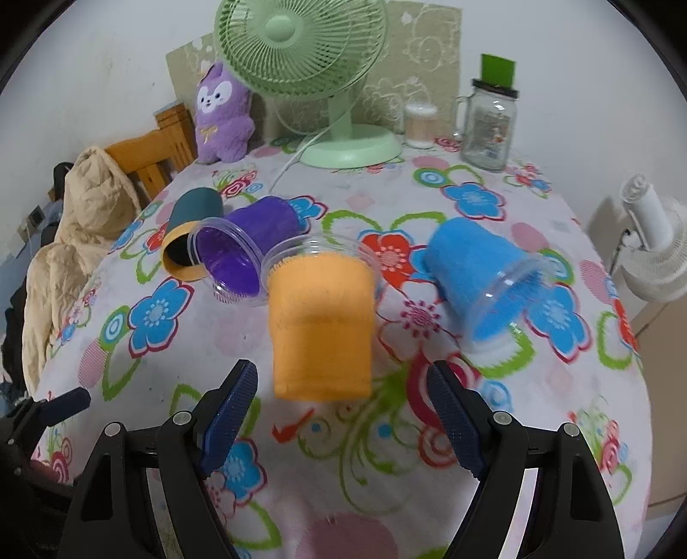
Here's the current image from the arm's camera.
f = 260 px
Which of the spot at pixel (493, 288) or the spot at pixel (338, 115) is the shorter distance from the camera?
The spot at pixel (493, 288).
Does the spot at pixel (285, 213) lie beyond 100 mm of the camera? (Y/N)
Y.
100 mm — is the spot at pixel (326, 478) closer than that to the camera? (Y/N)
N.
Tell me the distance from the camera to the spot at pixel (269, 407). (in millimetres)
157 mm.
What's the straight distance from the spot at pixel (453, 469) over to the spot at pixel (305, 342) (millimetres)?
116 mm.
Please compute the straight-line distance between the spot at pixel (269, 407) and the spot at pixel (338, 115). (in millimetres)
393 mm.
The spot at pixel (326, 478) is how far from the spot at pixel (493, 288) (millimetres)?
142 mm.
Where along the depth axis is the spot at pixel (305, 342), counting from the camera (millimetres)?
127 mm.
